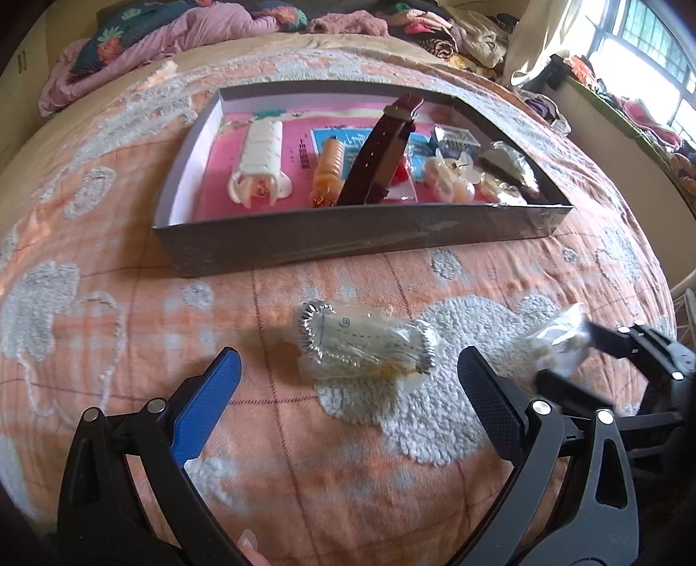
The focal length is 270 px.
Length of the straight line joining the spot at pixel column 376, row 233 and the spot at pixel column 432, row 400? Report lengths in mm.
91 mm
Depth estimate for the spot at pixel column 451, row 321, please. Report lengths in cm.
14.1 cm
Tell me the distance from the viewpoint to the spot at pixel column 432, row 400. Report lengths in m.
0.118 m
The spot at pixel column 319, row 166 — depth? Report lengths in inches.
6.7 in
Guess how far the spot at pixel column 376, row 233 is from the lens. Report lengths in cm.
14.1 cm
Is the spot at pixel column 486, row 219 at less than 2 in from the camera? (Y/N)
N
